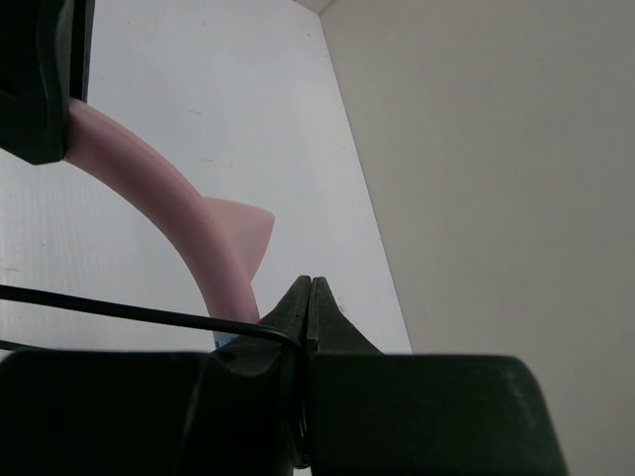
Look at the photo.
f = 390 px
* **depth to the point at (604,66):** 457 millimetres
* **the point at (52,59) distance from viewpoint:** 90 millimetres
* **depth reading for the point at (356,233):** 634 millimetres
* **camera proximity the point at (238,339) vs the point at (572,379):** the point at (238,339)
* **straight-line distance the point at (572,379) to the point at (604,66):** 383 millimetres
